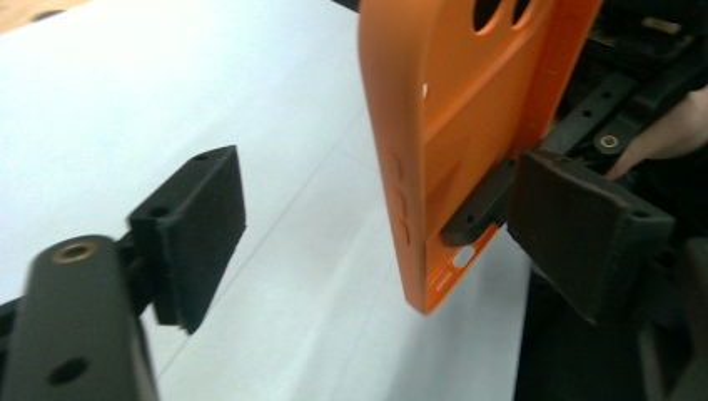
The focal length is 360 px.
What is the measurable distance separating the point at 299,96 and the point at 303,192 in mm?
121

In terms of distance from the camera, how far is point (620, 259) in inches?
2.88

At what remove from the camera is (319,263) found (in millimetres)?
264

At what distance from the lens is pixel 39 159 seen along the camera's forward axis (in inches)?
10.13

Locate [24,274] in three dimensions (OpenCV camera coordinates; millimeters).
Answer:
(-196, 44, 214)

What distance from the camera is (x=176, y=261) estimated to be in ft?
0.241

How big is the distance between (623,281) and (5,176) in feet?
1.116

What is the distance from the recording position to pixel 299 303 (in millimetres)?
244

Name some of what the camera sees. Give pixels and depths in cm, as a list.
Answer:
- case [468, 126]: 11.4 cm

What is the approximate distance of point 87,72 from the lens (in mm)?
316

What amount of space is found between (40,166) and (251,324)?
19.0 cm

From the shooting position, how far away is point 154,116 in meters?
0.306

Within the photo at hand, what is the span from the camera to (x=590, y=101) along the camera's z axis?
139 mm

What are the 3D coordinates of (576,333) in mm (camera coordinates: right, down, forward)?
(173, 103, 279)

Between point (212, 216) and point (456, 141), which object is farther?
point (456, 141)

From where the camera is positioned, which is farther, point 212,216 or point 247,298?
point 247,298

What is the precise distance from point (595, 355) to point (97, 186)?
387 mm

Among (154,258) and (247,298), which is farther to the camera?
(247,298)
